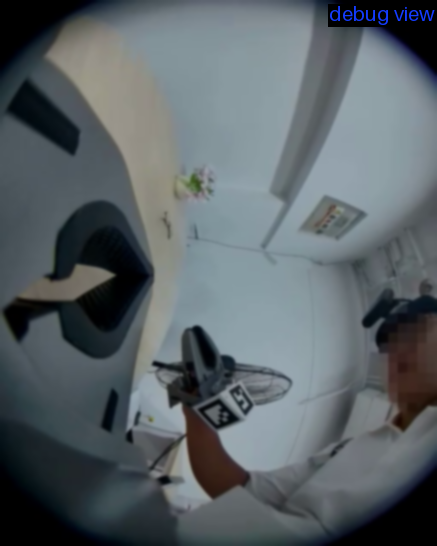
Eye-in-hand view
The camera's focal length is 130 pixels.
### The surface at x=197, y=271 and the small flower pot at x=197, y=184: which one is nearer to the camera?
small flower pot at x=197, y=184

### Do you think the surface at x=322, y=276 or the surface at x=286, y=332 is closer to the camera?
surface at x=286, y=332

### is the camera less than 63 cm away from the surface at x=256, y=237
no

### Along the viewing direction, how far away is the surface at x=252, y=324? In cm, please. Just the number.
129

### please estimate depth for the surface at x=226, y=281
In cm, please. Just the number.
145

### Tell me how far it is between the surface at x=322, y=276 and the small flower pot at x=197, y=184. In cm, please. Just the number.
179

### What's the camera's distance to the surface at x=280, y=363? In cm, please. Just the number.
113

